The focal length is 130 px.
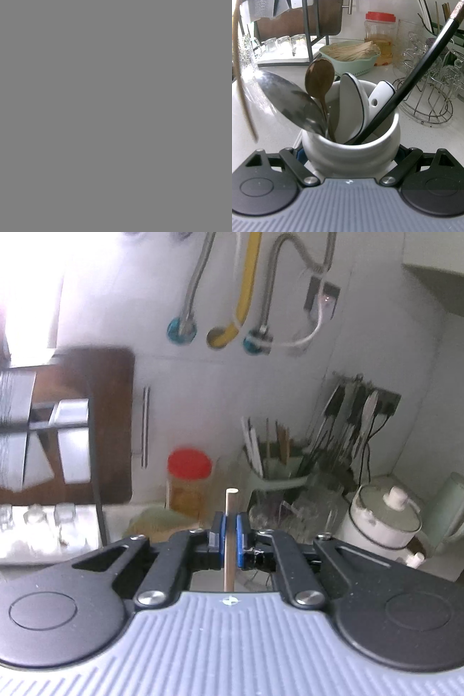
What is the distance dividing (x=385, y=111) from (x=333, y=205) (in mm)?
61

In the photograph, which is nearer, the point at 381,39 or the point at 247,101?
the point at 247,101

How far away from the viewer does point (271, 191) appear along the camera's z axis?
0.146 ft

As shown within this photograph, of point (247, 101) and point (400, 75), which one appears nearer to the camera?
point (247, 101)

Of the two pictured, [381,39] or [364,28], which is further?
[364,28]

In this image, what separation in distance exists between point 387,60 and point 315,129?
1.245 ft

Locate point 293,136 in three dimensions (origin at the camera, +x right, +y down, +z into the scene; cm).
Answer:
(-9.6, 3.7, 21.9)

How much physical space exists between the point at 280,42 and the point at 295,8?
0.514 ft

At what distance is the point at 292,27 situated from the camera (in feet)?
1.179

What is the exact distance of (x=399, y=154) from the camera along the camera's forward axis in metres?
0.092

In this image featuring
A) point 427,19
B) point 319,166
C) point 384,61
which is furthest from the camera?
point 384,61

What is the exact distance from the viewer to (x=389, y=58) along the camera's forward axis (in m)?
0.377

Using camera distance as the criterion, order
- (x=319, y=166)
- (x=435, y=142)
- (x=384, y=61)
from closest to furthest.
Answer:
(x=319, y=166)
(x=435, y=142)
(x=384, y=61)

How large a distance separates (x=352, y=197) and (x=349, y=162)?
0.095 ft

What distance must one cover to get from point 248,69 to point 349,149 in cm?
47.9

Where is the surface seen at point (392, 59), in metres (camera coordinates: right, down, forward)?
(0.145, -0.181, 0.381)

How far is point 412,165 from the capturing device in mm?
66

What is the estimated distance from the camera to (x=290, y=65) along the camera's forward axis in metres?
0.382

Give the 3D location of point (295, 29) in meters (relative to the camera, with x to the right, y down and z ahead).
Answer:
(-0.189, -0.303, 0.365)

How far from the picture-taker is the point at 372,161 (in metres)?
0.078

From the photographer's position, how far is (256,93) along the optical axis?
11.72 inches

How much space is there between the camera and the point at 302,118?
0.070m

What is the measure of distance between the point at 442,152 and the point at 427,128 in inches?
7.17
